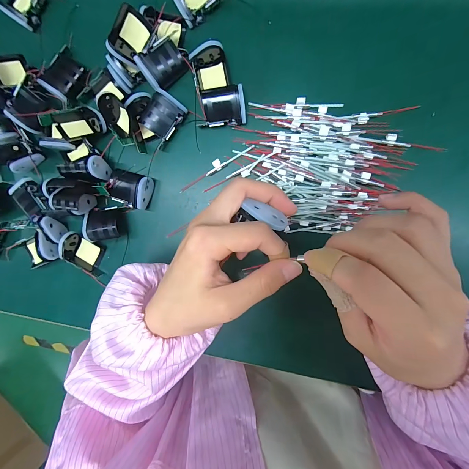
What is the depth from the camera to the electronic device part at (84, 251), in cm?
28.9
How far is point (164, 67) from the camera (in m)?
0.244
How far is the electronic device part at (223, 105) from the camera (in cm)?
25.5
